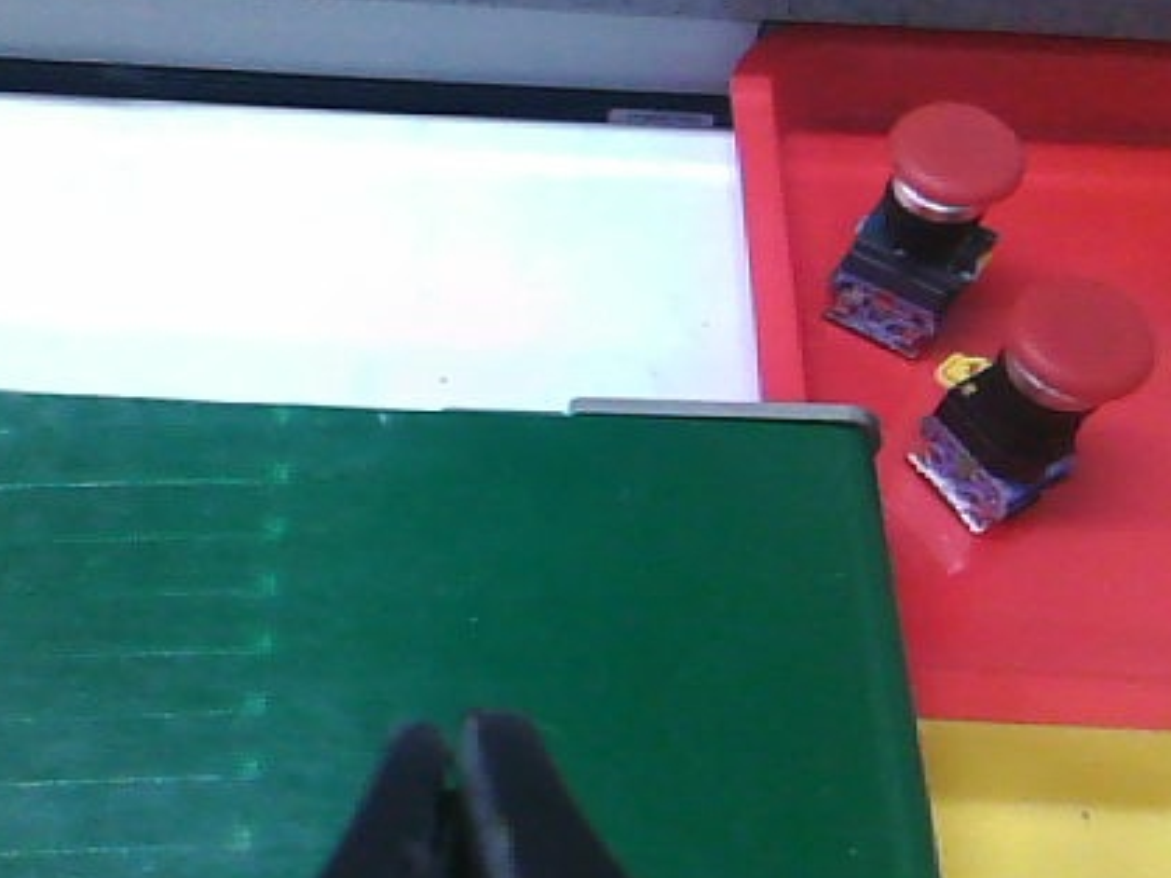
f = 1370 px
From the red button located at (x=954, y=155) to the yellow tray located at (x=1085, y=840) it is 187 mm.
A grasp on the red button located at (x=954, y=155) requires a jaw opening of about 36 mm.
